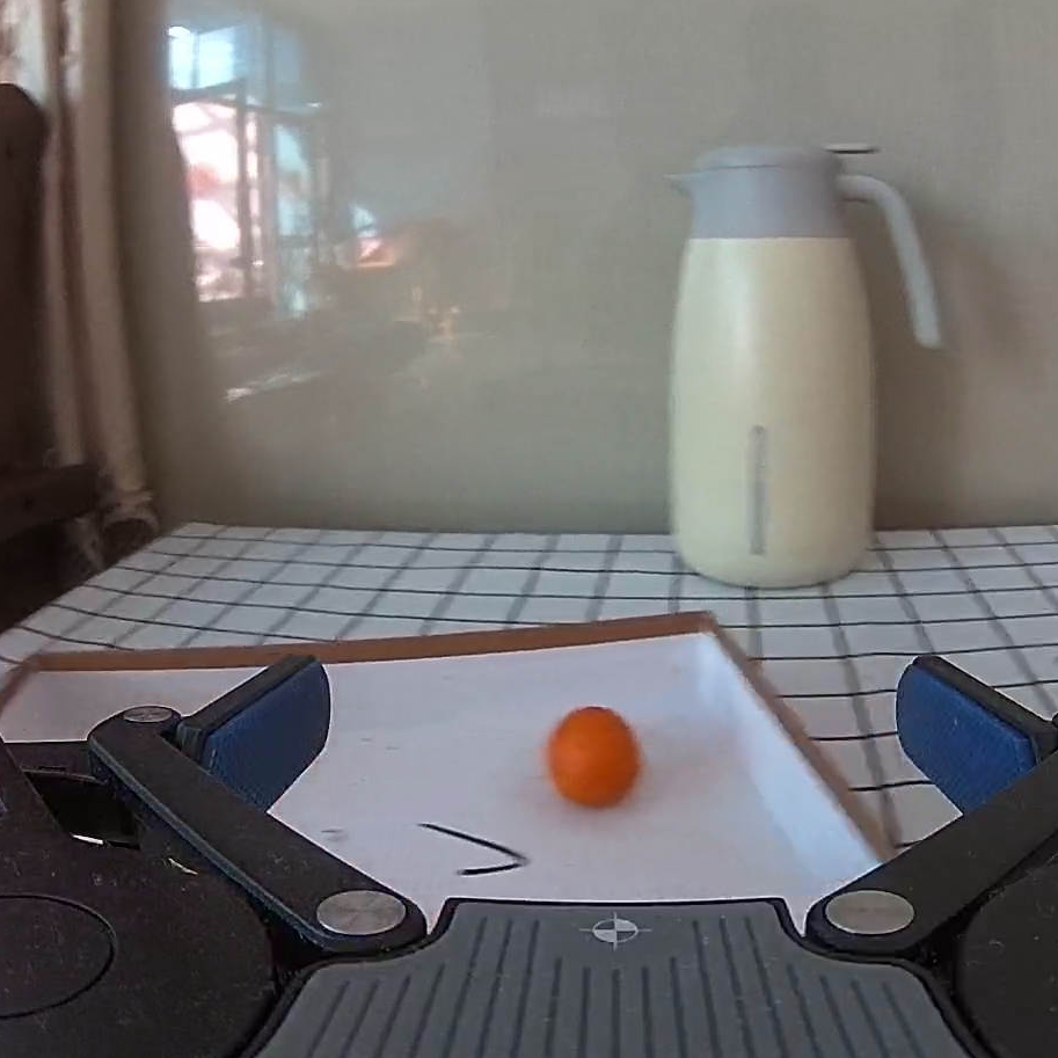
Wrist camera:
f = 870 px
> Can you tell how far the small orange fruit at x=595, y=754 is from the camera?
The estimated depth of the small orange fruit at x=595, y=754 from the camera is 31.0 cm.
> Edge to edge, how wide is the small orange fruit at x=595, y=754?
The real width of the small orange fruit at x=595, y=754 is roughly 3.7 cm.
